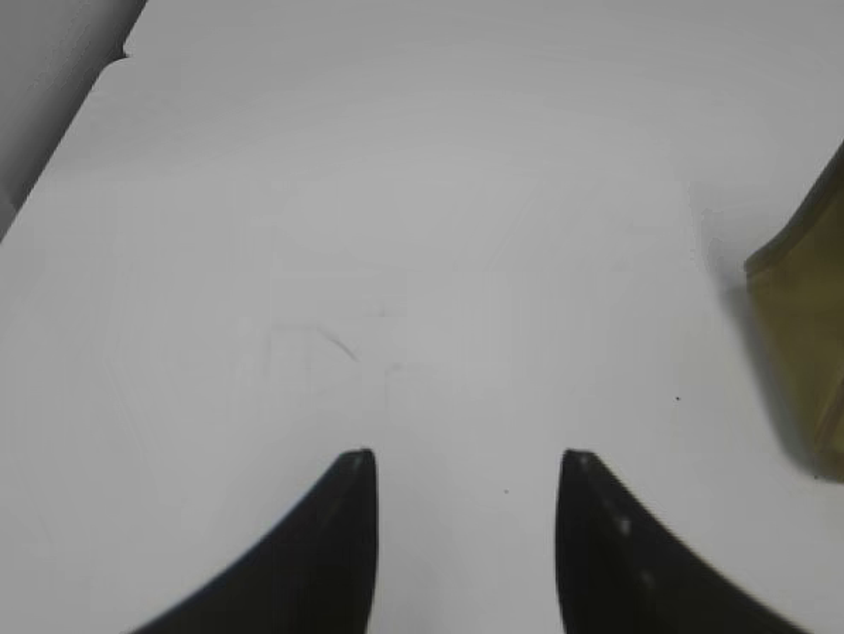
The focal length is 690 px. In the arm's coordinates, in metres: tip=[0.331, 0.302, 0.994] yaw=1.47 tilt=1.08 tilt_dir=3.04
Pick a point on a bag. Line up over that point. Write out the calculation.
Bag: pixel (833, 313)
Spot straight below the gripper: below the image
Gap right in the image ≈ 0.208 m
Gap up in the image ≈ 0.204 m
Image right, in the arm's axes = (cos(yaw), sin(yaw)) = (cos(1.47), sin(1.47)) = (0.101, 0.995)
Image up, in the arm's axes = (-sin(yaw), cos(yaw)) = (-0.995, 0.101)
Move = gap right · image right + gap up · image up = 0.208 · (0.101, 0.995) + 0.204 · (-0.995, 0.101) = (-0.182, 0.228) m
Goal = tip + move = (0.331, 0.302) + (-0.182, 0.228) = (0.149, 0.530) m
Distance to move = √((-0.182)² + 0.228²) = 0.292 m
Lined up to begin with (within 0.02 m)? 0.292 ≥ 0.02, so no
